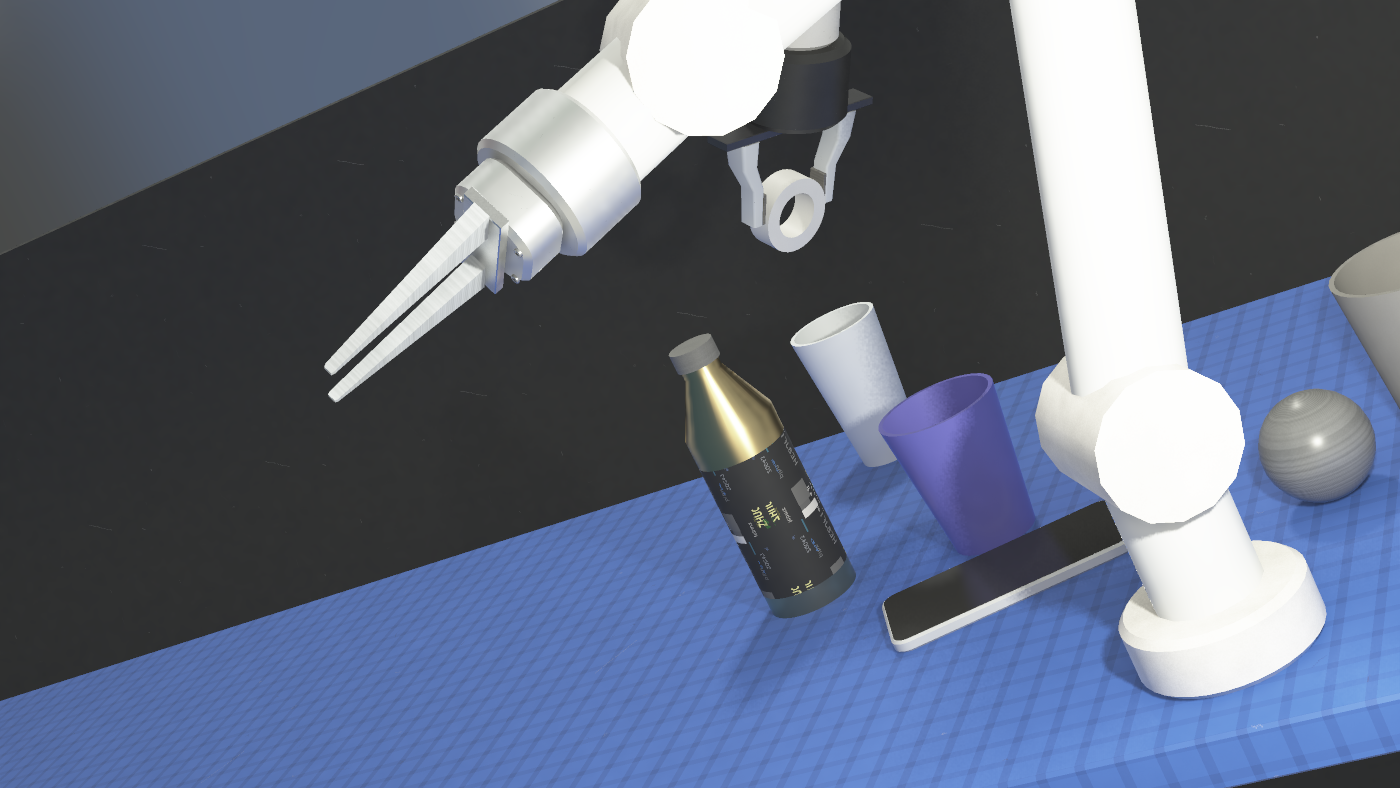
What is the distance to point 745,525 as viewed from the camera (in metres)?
1.396

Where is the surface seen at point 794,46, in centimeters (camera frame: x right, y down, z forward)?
(6.0, -22.2, 139.6)

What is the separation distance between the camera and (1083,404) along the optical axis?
1056 millimetres

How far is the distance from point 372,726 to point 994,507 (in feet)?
1.680

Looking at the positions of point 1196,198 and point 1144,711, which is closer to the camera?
point 1144,711

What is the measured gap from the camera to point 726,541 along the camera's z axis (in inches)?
63.09

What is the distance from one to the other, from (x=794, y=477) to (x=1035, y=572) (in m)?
0.182

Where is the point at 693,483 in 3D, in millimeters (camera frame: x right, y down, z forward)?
(-5, 72, 1762)

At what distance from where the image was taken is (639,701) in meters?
1.404

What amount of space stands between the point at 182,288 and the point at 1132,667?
1.359 metres

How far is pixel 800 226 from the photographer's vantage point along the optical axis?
1.493 meters

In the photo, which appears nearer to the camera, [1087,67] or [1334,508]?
[1087,67]

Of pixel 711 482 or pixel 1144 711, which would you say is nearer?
pixel 1144 711

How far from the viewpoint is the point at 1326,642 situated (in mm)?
1076

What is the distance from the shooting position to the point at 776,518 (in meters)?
1.389

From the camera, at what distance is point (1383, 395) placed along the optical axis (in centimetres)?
130.9

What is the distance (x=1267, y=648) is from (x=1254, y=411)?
34.1cm
